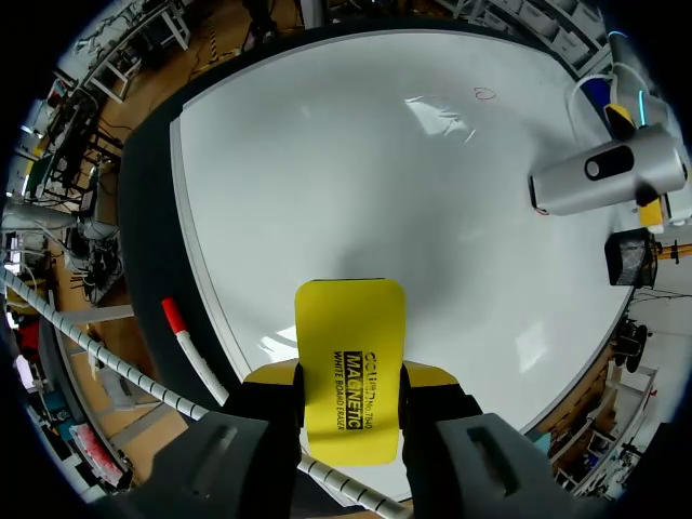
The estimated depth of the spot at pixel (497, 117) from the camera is 0.189 m.
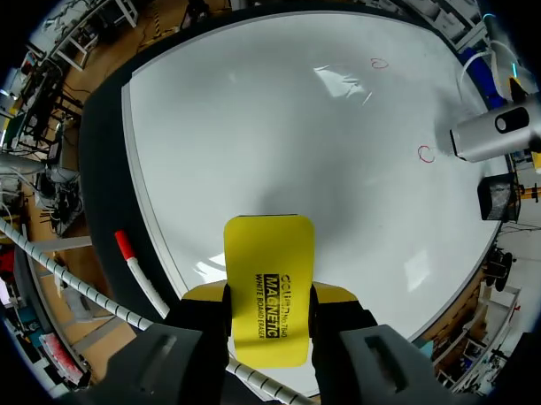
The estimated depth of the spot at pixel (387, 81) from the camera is 0.189 m.
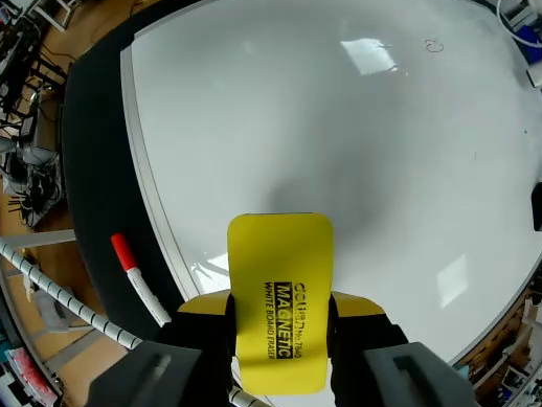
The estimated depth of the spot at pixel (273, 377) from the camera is 0.086 m.
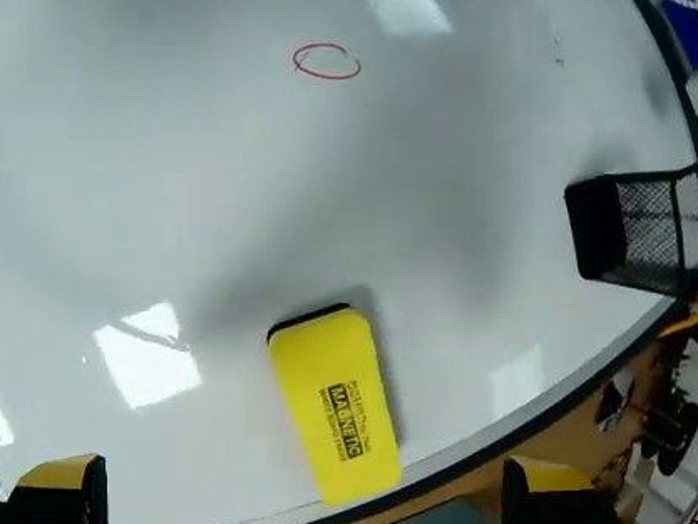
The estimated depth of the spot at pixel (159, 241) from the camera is 0.163 m.
